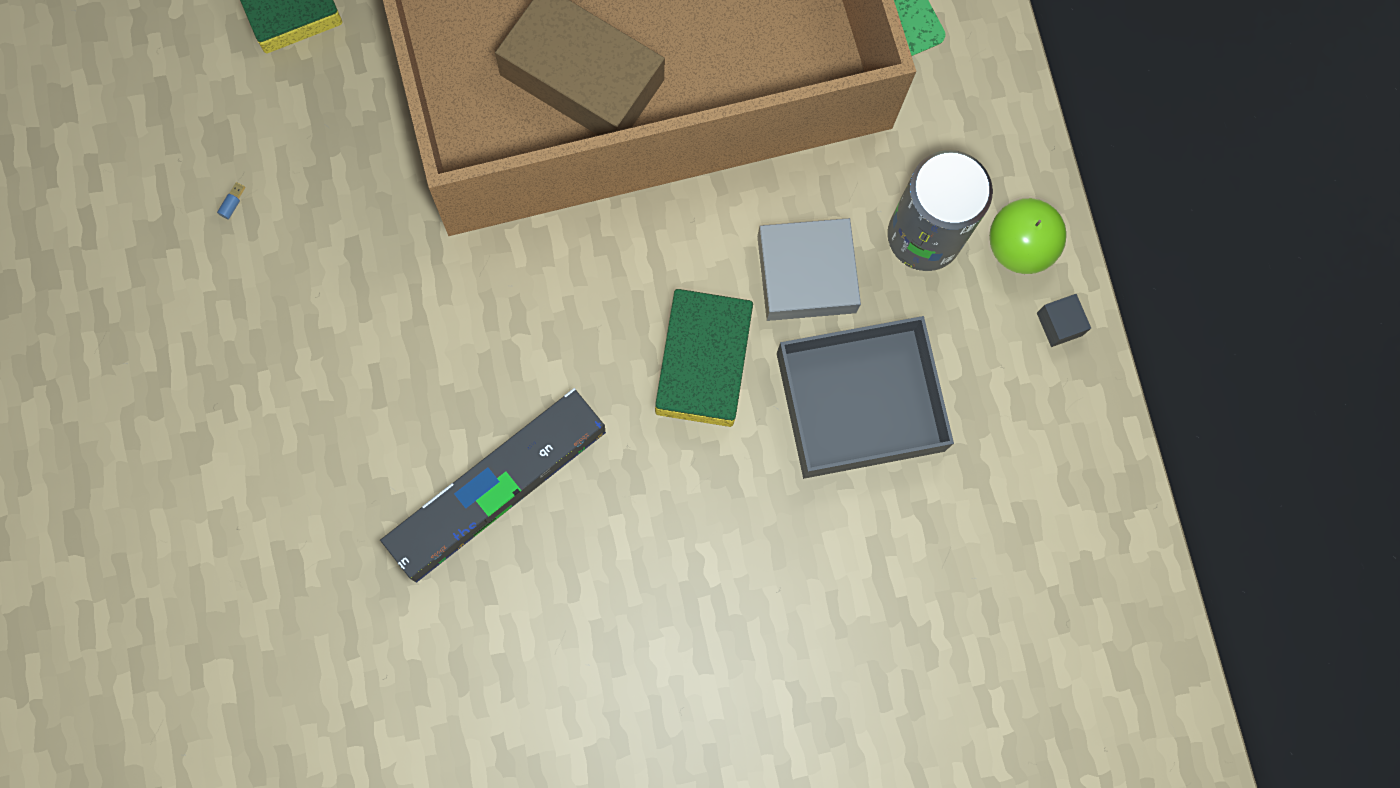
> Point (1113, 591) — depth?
1.2 m
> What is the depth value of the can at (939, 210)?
1.2 m
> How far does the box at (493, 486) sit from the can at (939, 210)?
0.4 m
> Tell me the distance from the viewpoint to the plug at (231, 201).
1.3 m
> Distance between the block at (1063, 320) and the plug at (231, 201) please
0.7 m
